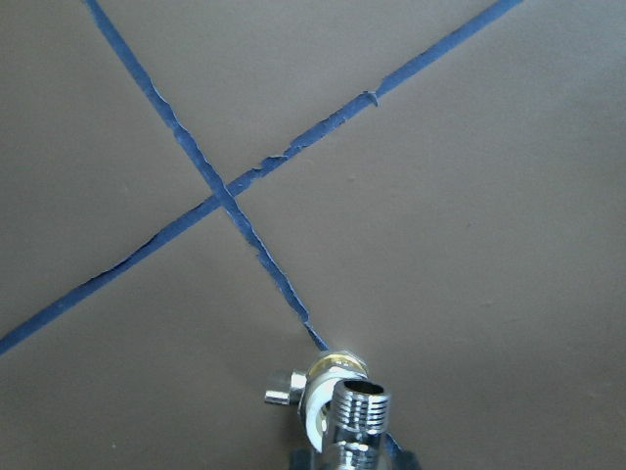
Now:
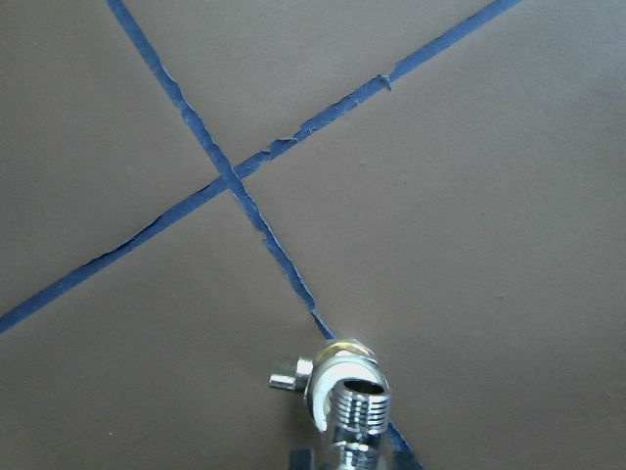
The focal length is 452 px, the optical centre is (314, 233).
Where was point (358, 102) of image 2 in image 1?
[346, 118]
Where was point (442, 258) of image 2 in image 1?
[430, 268]
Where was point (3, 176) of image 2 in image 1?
[1, 199]
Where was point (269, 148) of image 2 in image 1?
[260, 165]
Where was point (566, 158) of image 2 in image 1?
[549, 168]
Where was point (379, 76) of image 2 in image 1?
[365, 93]
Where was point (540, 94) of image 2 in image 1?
[523, 106]
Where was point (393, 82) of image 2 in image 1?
[380, 98]
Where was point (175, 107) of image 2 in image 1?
[168, 127]
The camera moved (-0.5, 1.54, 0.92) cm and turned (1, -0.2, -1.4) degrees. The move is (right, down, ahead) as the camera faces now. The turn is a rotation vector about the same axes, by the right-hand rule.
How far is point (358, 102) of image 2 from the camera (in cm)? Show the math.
In image 1: (346, 118)
Lens distortion: small
Corrected for the turn = (346, 118) rotated by (-1, 0.2, 1.4) degrees = (350, 127)
Disparity in y = 127 - 102 = 25 px
Pixels from centre = 127 - 233 = -106 px
Depth = (focal length * move down - pixels from centre * move ahead) / disparity = (452 * 1.54 - (-106) * 0.92) / 25 = (696.08 - (-97.52)) / 25 = 793.6 / 25 = 31.7 cm
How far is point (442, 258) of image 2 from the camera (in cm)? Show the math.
In image 1: (430, 268)
Lens distortion: small
Corrected for the turn = (430, 268) rotated by (-1, 0.2, 1.4) degrees = (431, 279)
Disparity in y = 279 - 258 = 21 px
Pixels from centre = 279 - 233 = 46 px
Depth = (focal length * move down - pixels from centre * move ahead) / disparity = (452 * 1.54 - 46 * 0.92) / 21 = (696.08 - 42.32) / 21 = 653.76 / 21 = 31.1 cm
